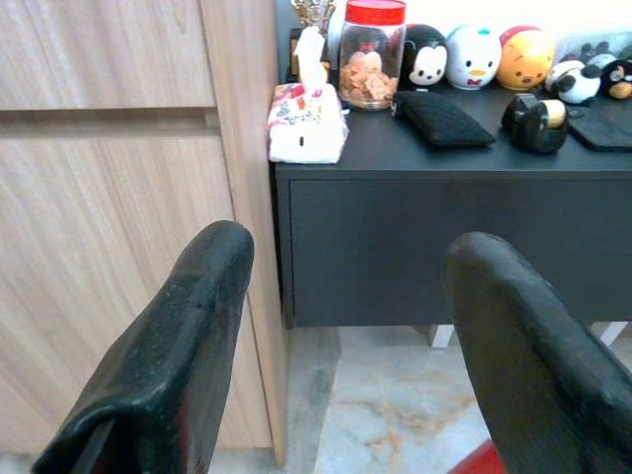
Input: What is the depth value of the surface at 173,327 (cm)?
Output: The distance between the lens and the surface at 173,327 is 6.2 centimetres.
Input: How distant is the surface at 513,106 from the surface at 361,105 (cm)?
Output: The distance of the surface at 361,105 from the surface at 513,106 is about 24.5 centimetres.
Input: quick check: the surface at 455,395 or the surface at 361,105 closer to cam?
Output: When the surface at 455,395 and the surface at 361,105 are compared by distance to the camera, the closer is the surface at 361,105.
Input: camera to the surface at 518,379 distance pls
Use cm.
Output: The depth of the surface at 518,379 is 6.9 centimetres.
